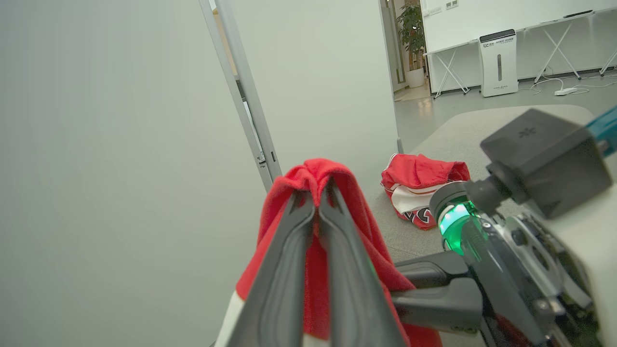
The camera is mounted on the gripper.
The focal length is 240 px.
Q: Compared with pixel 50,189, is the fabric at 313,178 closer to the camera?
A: yes
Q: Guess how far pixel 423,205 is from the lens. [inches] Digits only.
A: 17.7
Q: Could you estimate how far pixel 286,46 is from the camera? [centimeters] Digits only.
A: 79.7
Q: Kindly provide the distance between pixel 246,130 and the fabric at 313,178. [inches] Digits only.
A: 26.1
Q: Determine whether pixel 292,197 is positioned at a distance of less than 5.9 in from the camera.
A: yes
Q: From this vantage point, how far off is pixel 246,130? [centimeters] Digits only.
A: 71.7
